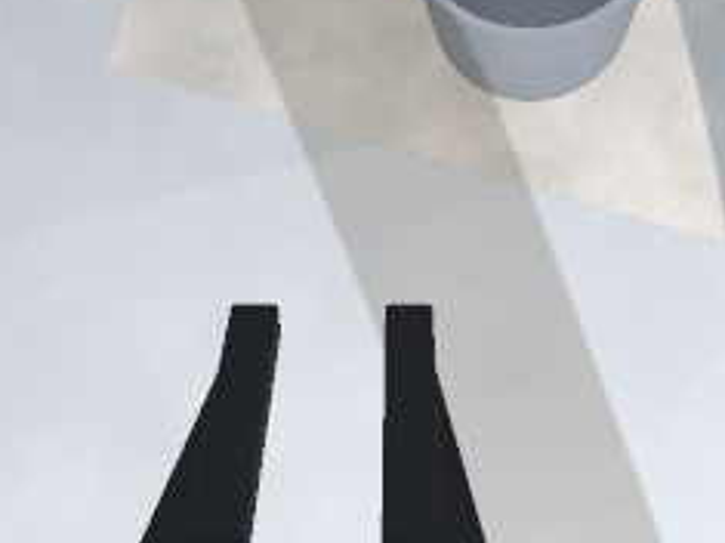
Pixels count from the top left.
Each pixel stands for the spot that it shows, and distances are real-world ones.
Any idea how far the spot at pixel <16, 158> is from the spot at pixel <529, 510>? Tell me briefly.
Somewhere around 11.0 inches.

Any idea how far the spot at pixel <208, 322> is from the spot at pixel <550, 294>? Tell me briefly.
Somewhere around 5.9 inches.

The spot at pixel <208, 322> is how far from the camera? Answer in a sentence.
That's 16.8 inches.

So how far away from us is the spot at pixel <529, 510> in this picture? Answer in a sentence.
I'd estimate 15.9 inches.

